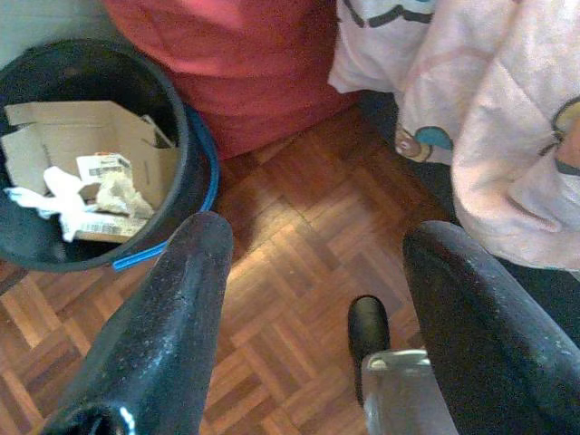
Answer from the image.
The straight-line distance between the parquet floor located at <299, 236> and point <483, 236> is 36 centimeters.
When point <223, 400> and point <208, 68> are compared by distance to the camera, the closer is point <208, 68>.
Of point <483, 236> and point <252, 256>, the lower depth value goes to point <483, 236>.
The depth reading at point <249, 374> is 65 centimeters.
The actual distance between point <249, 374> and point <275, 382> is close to 5 centimeters.
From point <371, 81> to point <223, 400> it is 58 centimeters.
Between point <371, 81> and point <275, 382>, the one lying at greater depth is point <275, 382>.
